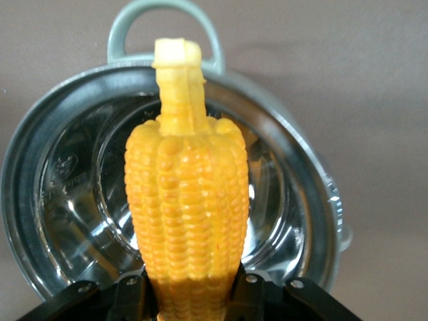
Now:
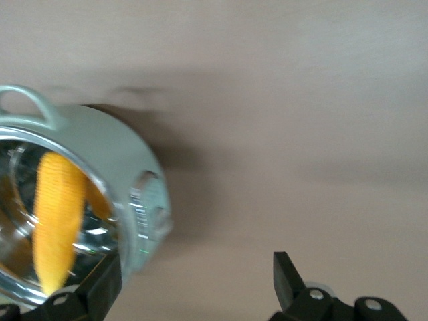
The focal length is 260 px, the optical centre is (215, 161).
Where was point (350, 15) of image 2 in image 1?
out of view
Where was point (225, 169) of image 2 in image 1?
[388, 154]
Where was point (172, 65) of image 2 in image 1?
[329, 7]
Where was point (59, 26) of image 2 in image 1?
out of view
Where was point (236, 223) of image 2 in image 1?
[393, 230]
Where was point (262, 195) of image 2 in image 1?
out of view
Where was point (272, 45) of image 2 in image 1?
out of view
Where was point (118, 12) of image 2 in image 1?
out of view
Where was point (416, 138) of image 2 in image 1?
out of view
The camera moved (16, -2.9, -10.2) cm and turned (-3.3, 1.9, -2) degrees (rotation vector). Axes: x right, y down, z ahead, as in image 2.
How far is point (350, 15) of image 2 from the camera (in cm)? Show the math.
Same point in image 1: out of view, so can't triangulate
Depth by eye ≈ 29.0 cm
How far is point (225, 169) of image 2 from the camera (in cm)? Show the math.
Same point in image 1: (388, 154)
Lens distortion: small
Without the rotation = (388, 154) rotated by (3.3, -1.9, 2) degrees = (377, 145)
Parallax in x = 377 - 225 = 152 px
Pixels from centre = 377 - 215 = 162 px
Depth = (focal length * move right - pixels from centre * move ahead) / parallax = (260 * 16 - 162 * (-10.2)) / 152 = (4160 - (-1652.4)) / 152 = 5812.4 / 152 = 38.2 cm
